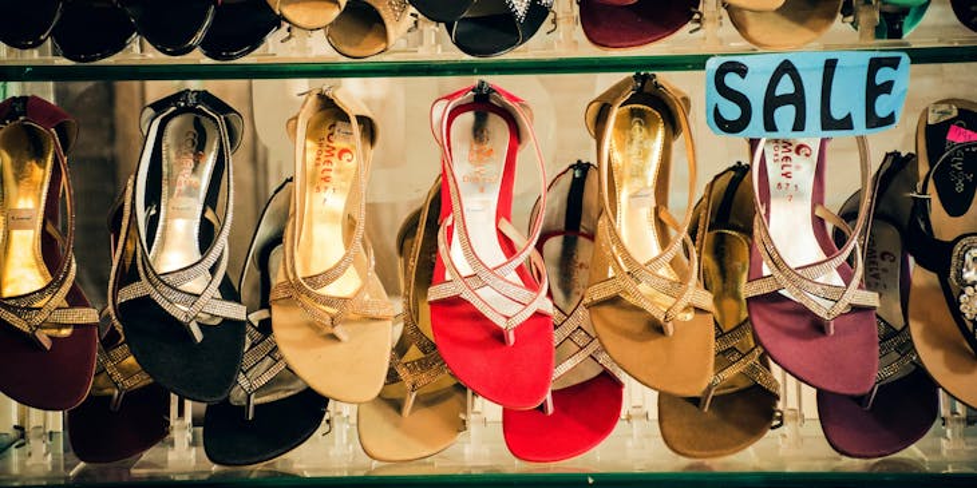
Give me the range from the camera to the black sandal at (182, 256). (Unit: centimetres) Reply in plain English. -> From the viewpoint of this photo, the black sandal at (182, 256) is 122.3 centimetres away.
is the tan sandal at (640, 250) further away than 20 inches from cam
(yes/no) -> Yes
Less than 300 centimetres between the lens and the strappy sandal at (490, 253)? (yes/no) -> Yes
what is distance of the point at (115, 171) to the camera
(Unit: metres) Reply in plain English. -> The camera sees the point at (115, 171) at a depth of 1.396 metres.
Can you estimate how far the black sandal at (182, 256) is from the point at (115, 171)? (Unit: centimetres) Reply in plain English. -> The segment joining the point at (115, 171) and the black sandal at (182, 256) has a length of 20.7 centimetres.
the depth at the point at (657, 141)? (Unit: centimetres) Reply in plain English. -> The depth of the point at (657, 141) is 124.1 centimetres.
